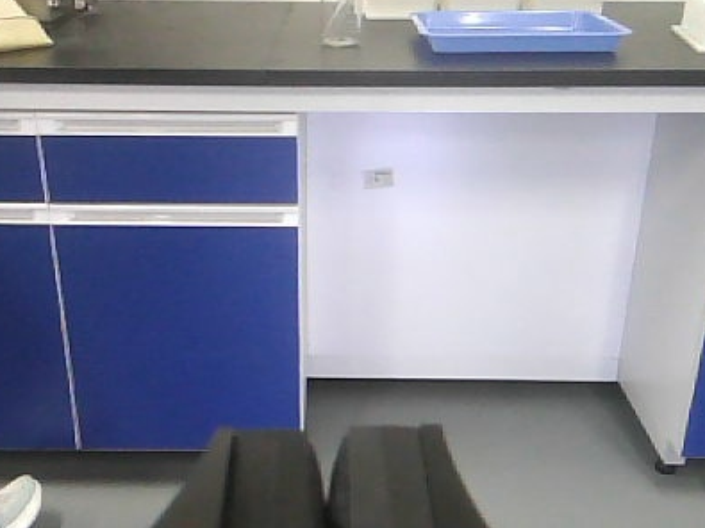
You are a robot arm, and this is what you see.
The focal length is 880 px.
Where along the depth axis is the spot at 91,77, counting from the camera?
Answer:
About 1.25 meters.
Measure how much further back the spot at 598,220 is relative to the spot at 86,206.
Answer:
About 0.39 meters.
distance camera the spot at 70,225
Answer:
About 1.35 meters.
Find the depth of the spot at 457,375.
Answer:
About 1.87 meters.
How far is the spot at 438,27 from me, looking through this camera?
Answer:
About 1.54 meters.
